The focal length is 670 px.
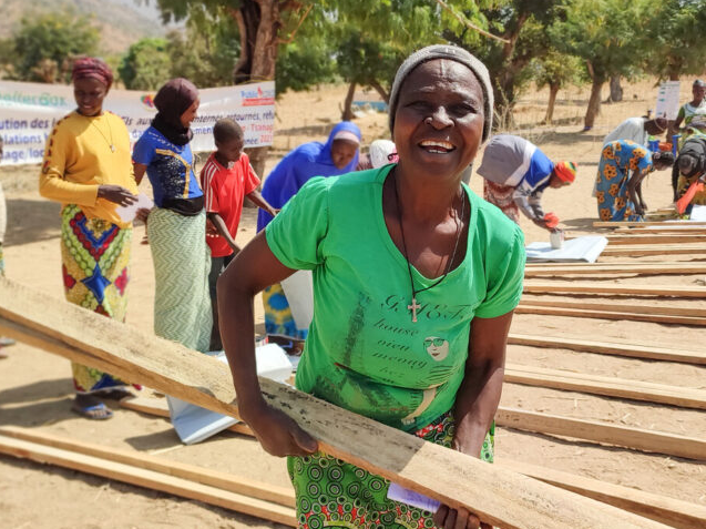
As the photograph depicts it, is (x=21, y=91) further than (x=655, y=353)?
Yes

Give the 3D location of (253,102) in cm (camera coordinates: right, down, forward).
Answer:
(-158, -257, 1070)

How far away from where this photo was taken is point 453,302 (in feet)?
4.64

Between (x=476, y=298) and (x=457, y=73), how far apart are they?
18.6 inches

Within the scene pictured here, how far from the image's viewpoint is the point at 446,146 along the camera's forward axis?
1.34m

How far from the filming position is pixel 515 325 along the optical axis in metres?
4.36

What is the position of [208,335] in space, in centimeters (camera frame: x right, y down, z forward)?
(-99, 49, 463)

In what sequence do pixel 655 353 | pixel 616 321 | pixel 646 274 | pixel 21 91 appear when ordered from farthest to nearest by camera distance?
pixel 21 91 → pixel 646 274 → pixel 616 321 → pixel 655 353

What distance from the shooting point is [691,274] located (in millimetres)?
5203

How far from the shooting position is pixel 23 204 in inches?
460

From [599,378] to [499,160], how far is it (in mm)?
2722

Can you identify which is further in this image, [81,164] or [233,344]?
[81,164]

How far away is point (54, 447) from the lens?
364cm

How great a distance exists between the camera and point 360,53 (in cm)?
2387

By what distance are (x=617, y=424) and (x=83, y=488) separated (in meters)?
2.55

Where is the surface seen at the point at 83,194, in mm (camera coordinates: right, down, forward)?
(-1487, -386, 3734)

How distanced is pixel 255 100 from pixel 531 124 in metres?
14.2

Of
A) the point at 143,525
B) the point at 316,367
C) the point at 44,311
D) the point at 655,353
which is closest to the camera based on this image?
the point at 44,311

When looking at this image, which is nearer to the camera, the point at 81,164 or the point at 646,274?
the point at 81,164

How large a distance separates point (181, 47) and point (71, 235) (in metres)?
31.2

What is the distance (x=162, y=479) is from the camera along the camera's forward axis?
3.22 metres

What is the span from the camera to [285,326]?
4932 millimetres

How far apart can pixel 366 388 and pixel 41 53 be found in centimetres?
3562
